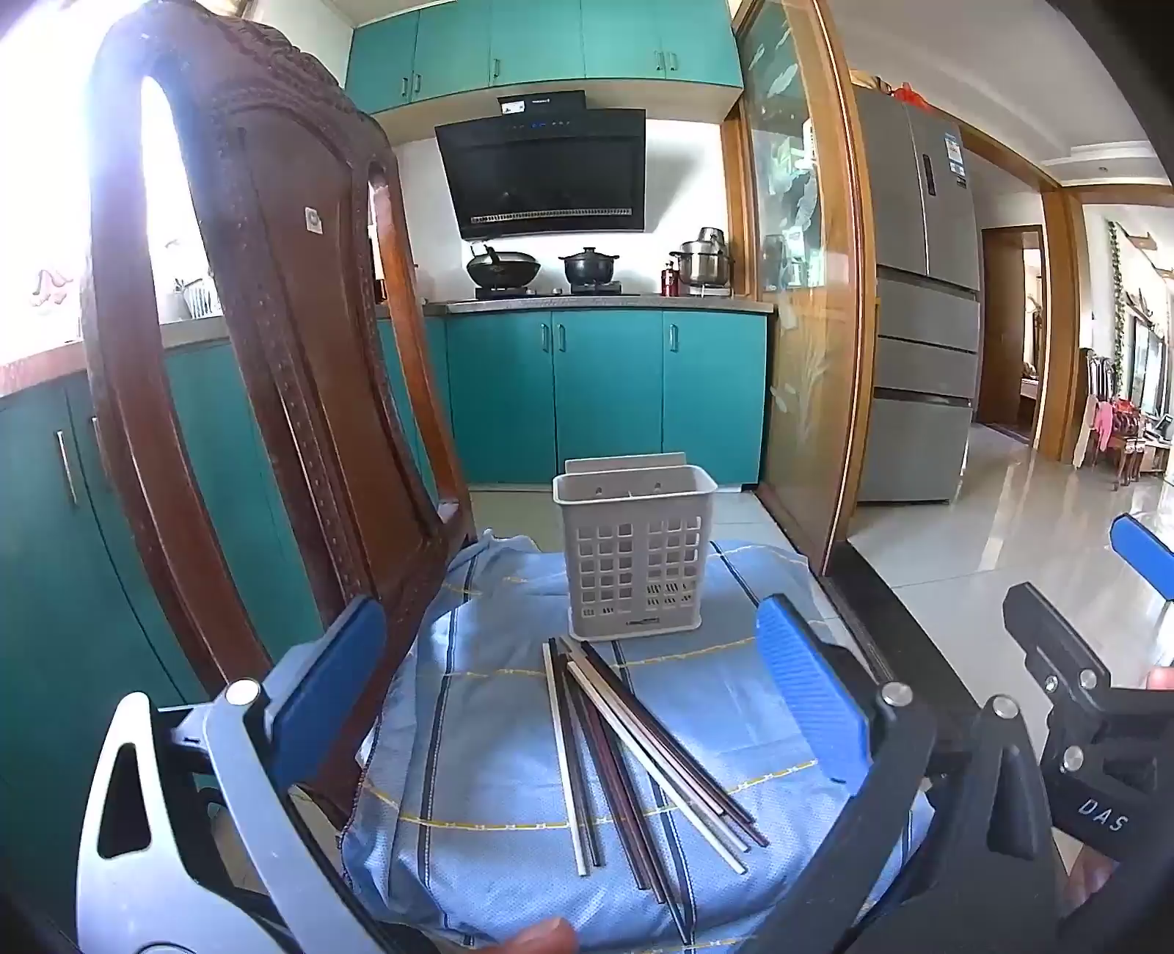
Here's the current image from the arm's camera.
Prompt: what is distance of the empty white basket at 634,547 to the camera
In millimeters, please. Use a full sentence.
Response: Seen from the camera, the empty white basket at 634,547 lies at a depth of 391 millimeters.

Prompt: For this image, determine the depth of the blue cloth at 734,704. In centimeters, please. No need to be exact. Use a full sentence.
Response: In camera coordinates, the blue cloth at 734,704 has a depth of 32 centimeters.

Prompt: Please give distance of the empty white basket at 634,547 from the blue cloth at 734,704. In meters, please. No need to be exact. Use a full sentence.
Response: A string stretched from the empty white basket at 634,547 to the blue cloth at 734,704 would measure 0.17 meters.

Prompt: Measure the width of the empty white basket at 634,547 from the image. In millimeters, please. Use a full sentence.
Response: The physical width of the empty white basket at 634,547 comes out to 132 millimeters.

